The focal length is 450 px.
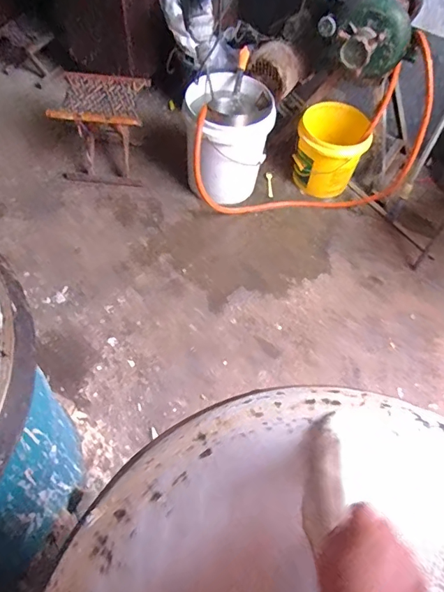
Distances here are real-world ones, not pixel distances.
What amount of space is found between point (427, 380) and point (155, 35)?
1679 millimetres

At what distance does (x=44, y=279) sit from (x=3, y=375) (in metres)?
1.016

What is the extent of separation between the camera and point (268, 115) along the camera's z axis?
1508 millimetres

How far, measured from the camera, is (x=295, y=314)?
1.527m

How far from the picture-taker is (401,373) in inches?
57.45

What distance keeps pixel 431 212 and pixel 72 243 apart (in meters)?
1.328

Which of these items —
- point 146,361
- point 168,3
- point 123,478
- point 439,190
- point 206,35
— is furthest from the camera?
point 439,190

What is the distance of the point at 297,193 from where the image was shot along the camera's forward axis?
1832mm

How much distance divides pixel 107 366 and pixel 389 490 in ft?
3.305

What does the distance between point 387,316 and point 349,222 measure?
0.461 m

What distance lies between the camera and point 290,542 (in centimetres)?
47.4

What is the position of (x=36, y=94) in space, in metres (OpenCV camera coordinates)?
(-0.873, -0.949, 2.124)

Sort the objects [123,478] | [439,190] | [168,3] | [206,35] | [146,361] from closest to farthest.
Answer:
[123,478] < [146,361] < [206,35] < [168,3] < [439,190]

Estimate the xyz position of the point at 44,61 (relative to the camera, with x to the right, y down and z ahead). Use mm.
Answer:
(-839, -1109, 2129)

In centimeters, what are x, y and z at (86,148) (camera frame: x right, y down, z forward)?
(-51.7, -56.5, 172.6)

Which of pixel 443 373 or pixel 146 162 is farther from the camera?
pixel 146 162

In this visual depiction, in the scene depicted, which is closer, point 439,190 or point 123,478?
point 123,478

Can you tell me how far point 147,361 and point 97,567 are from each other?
941mm

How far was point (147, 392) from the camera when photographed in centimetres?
134.4

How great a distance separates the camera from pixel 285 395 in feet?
1.879

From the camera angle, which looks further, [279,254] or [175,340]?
[279,254]

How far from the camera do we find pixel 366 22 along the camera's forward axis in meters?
1.373

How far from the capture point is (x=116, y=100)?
1654mm
